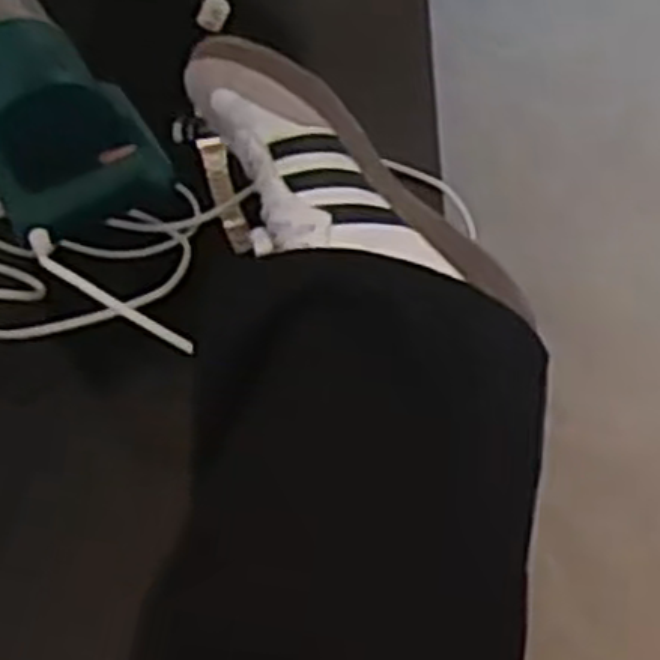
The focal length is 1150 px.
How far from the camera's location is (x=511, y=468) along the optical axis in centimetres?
64.7

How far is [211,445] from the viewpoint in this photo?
24.21 inches

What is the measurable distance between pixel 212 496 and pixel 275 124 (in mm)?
235

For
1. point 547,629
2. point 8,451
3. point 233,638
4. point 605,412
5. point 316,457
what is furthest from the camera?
point 605,412

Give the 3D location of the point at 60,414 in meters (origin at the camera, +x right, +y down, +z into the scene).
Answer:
(-0.187, 0.058, 0.810)

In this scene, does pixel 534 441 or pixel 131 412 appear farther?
pixel 131 412

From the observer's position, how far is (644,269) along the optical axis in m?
1.666

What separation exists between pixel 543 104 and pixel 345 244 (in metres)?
1.209

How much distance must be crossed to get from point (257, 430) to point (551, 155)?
3.958 feet

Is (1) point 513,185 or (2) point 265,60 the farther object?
(1) point 513,185

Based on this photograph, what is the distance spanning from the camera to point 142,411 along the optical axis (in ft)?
2.796

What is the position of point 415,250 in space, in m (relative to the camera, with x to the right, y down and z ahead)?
(0.050, -0.047, 0.670)

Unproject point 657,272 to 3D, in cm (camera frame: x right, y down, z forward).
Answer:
(48.1, -8.4, 167.0)

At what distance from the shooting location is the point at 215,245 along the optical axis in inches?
30.15

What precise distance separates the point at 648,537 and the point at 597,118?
2.249 ft

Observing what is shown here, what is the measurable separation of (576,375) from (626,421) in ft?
0.297

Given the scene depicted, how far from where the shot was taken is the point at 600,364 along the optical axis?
1582 millimetres

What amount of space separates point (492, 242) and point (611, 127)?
31.5 centimetres

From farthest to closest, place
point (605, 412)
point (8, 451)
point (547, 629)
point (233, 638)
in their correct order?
point (605, 412) > point (547, 629) > point (8, 451) > point (233, 638)

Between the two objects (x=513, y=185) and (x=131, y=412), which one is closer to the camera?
(x=131, y=412)

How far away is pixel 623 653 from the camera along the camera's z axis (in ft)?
4.180

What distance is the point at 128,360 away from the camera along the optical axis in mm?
852

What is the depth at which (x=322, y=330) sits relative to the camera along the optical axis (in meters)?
0.642
